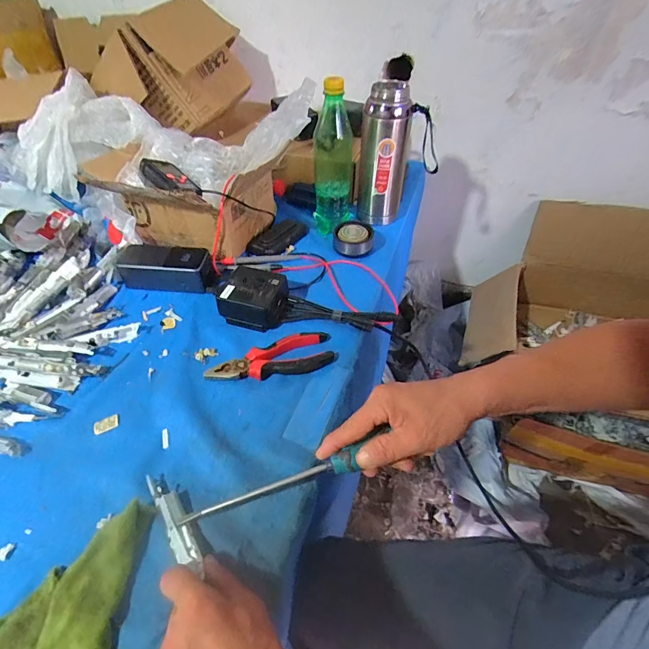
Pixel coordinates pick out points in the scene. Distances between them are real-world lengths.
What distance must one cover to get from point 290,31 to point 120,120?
60.8 centimetres

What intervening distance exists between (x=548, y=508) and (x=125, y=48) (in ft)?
4.423

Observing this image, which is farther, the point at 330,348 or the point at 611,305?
the point at 611,305

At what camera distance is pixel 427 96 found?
0.992 m

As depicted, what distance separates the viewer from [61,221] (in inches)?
25.74

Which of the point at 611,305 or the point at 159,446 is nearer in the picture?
the point at 159,446

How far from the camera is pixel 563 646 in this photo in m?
0.337

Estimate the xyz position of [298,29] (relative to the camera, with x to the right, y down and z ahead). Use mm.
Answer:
(-69, -779, 1007)

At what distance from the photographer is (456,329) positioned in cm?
107.2

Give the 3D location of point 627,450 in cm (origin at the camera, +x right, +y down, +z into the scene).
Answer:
(64.2, 26.7, 80.7)

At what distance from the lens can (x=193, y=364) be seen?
0.481 metres

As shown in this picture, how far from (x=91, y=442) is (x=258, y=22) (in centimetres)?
112.9

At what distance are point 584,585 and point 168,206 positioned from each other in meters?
0.682

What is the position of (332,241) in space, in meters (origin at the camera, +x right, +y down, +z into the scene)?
(0.013, -0.139, 0.642)

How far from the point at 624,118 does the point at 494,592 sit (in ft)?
2.843

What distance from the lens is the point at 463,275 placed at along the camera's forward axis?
1106 mm

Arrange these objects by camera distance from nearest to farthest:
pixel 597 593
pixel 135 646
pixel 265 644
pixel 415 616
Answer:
pixel 265 644 < pixel 135 646 < pixel 597 593 < pixel 415 616

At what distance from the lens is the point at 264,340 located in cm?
51.6

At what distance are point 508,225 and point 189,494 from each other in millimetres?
941

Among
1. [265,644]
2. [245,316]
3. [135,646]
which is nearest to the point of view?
[265,644]

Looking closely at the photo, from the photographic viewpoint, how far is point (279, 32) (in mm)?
1032

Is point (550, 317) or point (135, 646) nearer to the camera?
point (135, 646)

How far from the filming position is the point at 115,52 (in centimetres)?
65.0
